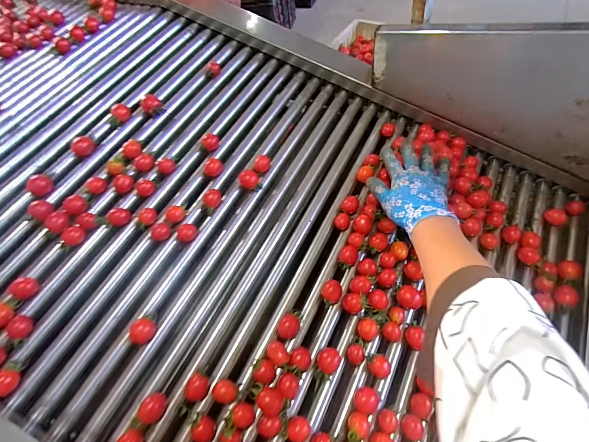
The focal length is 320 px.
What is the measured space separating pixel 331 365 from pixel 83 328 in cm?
31.1

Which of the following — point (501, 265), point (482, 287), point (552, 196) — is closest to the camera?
point (482, 287)

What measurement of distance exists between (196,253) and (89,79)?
38.7 cm

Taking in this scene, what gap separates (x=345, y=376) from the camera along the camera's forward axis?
41.0cm

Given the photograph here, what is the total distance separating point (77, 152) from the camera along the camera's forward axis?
0.48 m

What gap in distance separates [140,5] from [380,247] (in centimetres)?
69.2

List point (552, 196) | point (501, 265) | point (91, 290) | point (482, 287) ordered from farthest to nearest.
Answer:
1. point (552, 196)
2. point (501, 265)
3. point (91, 290)
4. point (482, 287)

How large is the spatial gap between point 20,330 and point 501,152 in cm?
78.1

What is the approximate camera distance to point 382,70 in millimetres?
560

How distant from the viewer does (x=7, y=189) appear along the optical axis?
444 millimetres

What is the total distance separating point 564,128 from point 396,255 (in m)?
0.34

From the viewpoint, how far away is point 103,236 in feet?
1.46

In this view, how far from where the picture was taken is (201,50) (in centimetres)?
63.6

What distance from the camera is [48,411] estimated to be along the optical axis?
357mm

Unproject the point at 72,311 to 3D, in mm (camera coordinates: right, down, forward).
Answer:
(-280, 114, 403)

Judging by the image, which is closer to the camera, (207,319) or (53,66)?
(207,319)

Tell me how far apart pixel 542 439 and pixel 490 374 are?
42mm

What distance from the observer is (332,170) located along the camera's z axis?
553 millimetres

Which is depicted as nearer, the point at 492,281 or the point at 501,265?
the point at 492,281

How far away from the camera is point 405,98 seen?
1.894 feet

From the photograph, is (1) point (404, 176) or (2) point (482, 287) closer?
(2) point (482, 287)

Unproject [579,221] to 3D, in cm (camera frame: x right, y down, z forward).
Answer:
(49.3, 0.1, 55.3)

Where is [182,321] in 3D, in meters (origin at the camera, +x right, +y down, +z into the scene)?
(-0.146, 0.131, 0.416)
